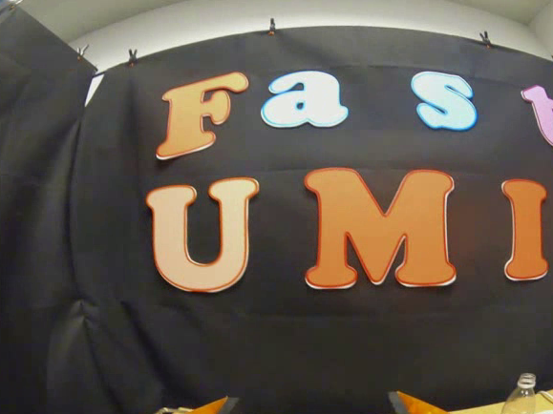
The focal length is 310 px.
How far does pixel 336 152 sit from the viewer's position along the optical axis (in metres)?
0.72

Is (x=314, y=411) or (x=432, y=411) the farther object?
(x=314, y=411)

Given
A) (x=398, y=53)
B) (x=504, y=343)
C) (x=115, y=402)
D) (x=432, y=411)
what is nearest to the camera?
(x=432, y=411)

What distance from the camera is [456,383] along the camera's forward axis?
510 millimetres

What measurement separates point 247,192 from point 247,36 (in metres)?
0.71

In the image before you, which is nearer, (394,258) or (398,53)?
(394,258)

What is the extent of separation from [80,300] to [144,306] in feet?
0.71

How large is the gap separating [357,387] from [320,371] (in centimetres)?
10.1

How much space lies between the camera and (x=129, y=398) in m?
0.65

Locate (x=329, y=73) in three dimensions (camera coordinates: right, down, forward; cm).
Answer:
(14.2, -45.4, 81.5)

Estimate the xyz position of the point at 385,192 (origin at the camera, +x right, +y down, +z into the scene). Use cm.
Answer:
(24.7, -4.5, 67.1)

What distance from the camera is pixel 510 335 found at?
1.681 feet

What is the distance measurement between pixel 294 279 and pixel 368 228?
208mm

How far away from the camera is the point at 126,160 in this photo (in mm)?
863

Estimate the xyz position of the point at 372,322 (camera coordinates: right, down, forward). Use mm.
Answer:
(209, 285, 600)

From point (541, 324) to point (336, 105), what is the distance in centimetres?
85.1

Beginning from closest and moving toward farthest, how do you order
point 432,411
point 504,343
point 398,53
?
1. point 432,411
2. point 504,343
3. point 398,53

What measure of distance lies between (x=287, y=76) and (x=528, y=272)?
0.89 meters

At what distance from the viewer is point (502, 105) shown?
2.269ft

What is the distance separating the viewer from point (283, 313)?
64.3 centimetres

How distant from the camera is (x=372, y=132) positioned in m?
0.72

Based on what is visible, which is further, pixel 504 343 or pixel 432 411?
pixel 504 343

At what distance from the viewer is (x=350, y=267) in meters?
0.64
